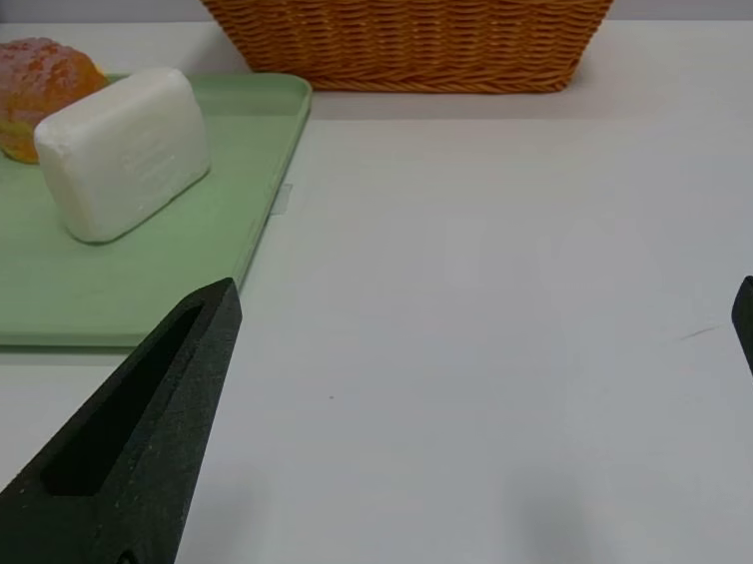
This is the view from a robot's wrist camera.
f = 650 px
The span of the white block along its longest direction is 0.086 metres.
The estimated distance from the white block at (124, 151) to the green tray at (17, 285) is 0.080 metres.
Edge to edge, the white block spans 0.062 metres.
